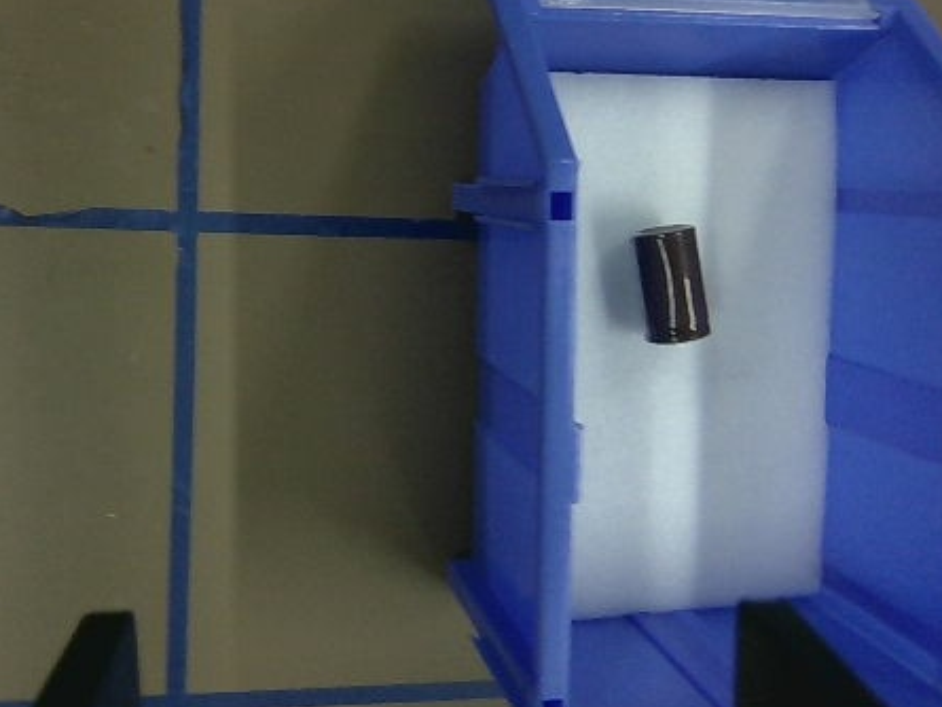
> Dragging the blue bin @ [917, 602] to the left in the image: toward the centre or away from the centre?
toward the centre
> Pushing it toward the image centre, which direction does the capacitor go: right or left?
left
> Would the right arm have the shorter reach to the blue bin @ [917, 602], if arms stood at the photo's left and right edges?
yes
